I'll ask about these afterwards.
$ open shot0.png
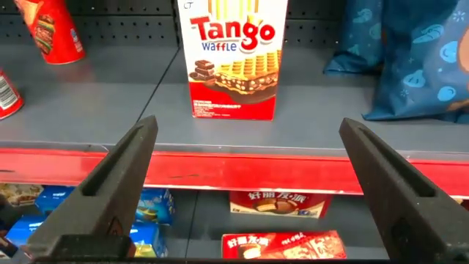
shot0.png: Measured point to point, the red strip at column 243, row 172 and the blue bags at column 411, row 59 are 0.232 meters apart.
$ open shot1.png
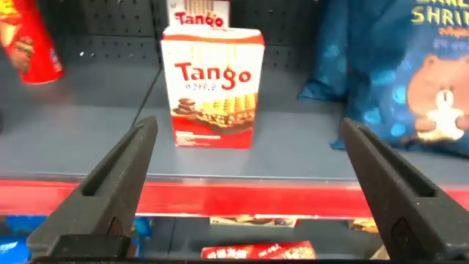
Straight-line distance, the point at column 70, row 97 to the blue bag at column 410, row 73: 0.506 meters.
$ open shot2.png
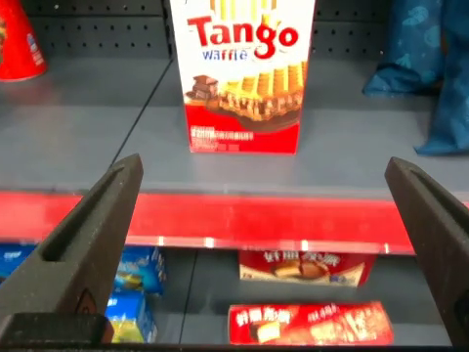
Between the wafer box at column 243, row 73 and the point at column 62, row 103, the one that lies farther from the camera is the point at column 62, row 103.
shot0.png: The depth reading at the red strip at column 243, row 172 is 0.264 meters.
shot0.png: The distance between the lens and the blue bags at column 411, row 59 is 0.271 meters.
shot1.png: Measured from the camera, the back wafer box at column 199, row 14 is 0.411 meters away.
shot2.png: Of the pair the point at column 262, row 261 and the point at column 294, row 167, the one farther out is the point at column 262, row 261.
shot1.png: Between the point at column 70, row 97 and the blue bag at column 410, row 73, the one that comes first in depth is the blue bag at column 410, row 73.
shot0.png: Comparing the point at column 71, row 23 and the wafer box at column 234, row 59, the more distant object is the point at column 71, row 23.
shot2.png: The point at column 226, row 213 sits 0.265 meters from the camera.
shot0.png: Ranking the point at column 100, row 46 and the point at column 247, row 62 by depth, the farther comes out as the point at column 100, row 46.
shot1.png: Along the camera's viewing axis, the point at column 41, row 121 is 0.348 meters out.
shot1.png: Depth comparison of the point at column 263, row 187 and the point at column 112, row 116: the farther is the point at column 112, row 116.
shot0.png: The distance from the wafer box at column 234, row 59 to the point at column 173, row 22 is 0.270 meters.
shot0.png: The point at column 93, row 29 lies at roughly 0.486 meters from the camera.
